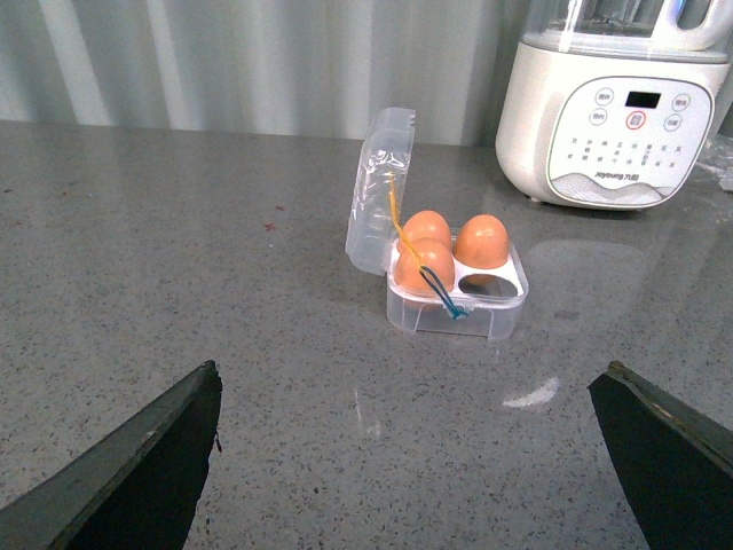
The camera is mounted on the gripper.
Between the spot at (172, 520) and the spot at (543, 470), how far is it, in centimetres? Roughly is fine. 21
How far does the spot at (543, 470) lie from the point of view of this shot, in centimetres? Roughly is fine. 24
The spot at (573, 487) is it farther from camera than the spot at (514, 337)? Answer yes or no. No
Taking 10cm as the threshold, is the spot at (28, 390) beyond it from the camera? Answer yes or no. Yes
